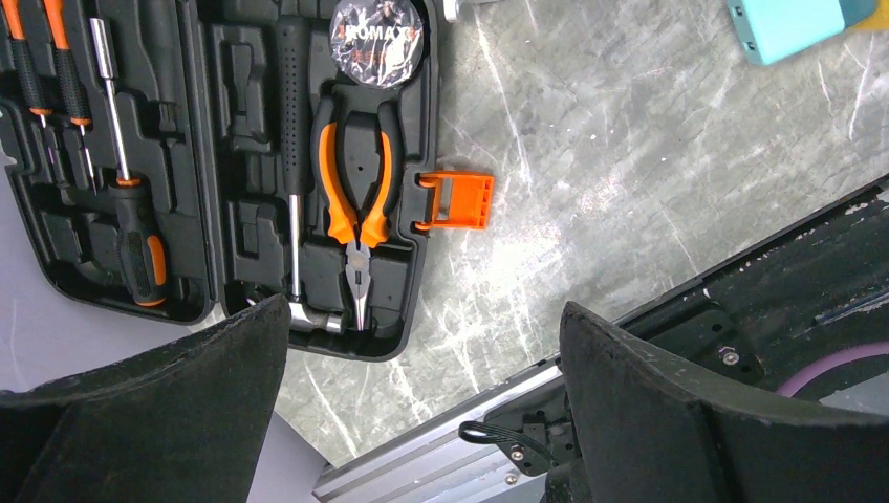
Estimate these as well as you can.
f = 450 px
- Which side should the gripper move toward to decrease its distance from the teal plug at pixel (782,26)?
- Right
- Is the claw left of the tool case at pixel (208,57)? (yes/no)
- No
